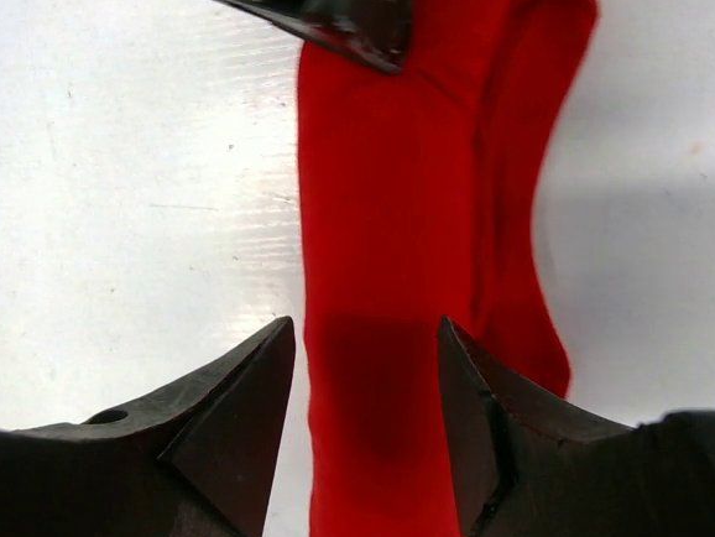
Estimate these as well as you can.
What is the true 3D distance from the surface at (85,31) to the surface at (690,58)? Roughly is fine.
Just about 246 mm.
Using depth, how far is the surface at (650,209) from the surface at (695,309)? Roughly is fine.
It's about 45 mm.
Depth-wise, the surface at (21,208) or the surface at (650,209): which comes first?
The surface at (650,209), I think.
In this picture, how far from the camera is the surface at (85,31)? Roughly is fine.
Maybe 215 mm.
depth of the surface at (259,25)
Roughly is fine.
It's 201 mm away.
